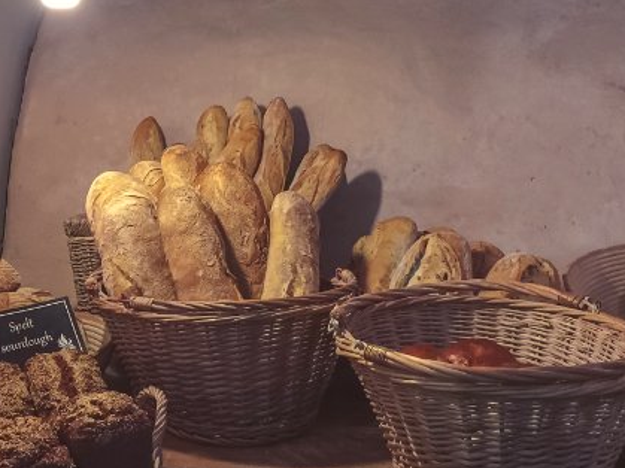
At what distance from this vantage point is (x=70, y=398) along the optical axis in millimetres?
1554

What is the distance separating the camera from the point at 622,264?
7.56 feet

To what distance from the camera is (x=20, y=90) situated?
2620mm

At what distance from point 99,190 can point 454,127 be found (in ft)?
2.54

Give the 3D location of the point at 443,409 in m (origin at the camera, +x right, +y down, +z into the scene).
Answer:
(0.15, 0.20, 1.41)

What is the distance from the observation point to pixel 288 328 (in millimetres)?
1707

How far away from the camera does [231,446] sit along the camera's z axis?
1.76 meters

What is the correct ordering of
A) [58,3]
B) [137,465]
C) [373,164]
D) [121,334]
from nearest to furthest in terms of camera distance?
[137,465] → [121,334] → [58,3] → [373,164]

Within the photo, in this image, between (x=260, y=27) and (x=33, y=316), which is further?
(x=260, y=27)

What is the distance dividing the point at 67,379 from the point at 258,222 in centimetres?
52

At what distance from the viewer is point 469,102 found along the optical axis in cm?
245

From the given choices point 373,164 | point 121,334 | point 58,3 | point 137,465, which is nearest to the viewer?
point 137,465

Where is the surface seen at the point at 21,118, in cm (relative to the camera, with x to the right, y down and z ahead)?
(-64, -25, 257)

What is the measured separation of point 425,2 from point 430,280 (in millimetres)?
855

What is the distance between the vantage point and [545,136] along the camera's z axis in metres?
2.41

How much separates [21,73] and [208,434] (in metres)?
1.20

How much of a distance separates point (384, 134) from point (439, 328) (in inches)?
30.9

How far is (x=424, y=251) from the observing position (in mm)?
2020

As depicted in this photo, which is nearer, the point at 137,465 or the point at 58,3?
the point at 137,465

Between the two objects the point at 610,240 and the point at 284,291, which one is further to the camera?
the point at 610,240

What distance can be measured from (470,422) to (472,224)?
3.31 feet

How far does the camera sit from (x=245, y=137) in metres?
2.35

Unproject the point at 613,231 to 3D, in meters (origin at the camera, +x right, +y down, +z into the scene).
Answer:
(0.59, -0.01, 2.36)
